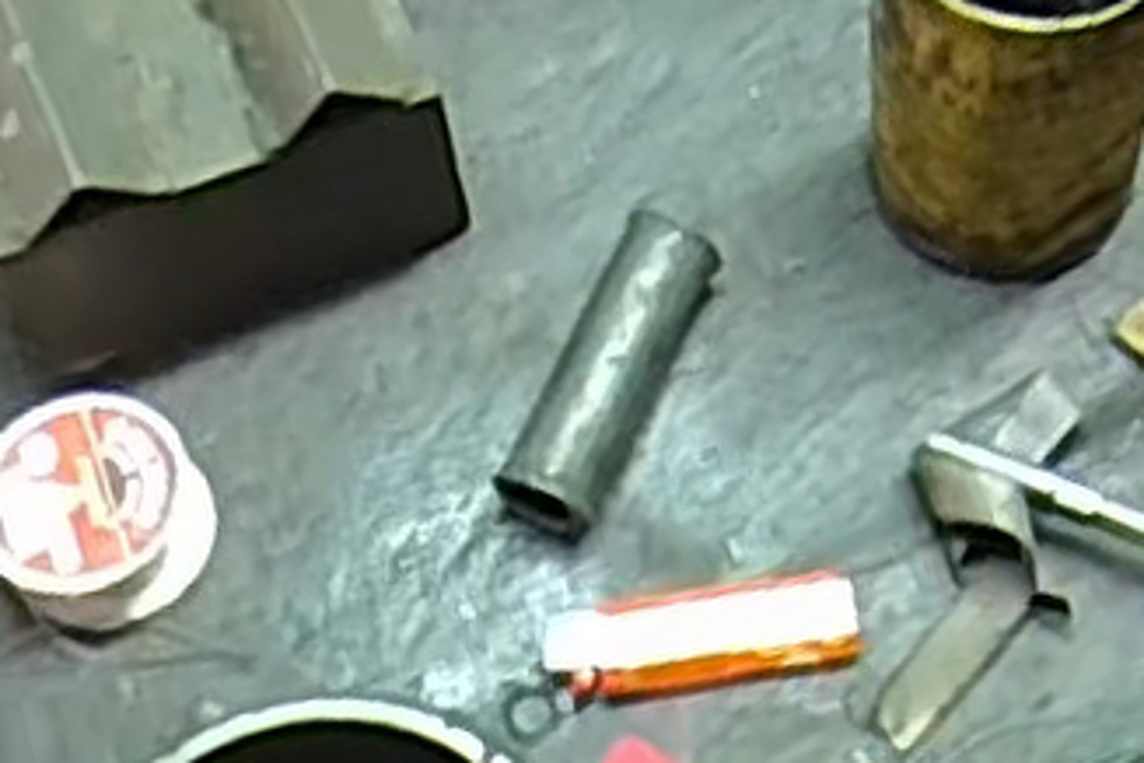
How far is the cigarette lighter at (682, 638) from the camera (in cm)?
55.9
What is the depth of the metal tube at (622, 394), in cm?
58.1
